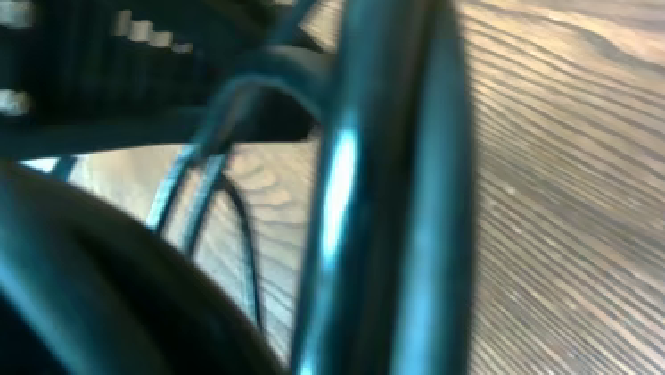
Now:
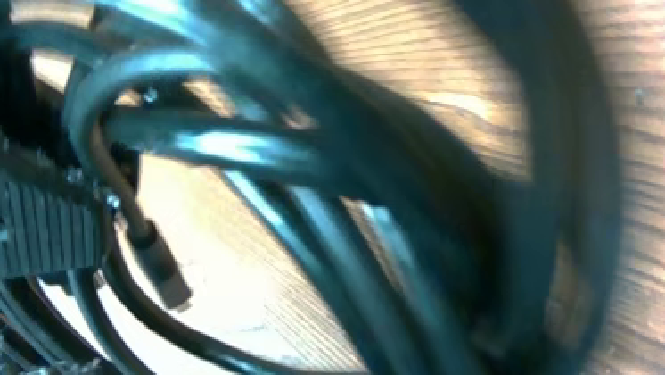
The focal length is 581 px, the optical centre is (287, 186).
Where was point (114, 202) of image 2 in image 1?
moved
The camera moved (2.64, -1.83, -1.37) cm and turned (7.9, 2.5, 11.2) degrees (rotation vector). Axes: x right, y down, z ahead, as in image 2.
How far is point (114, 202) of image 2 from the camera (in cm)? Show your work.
Match in image 1: it moved, so can't triangulate
Depth by eye ≈ 9.5 cm
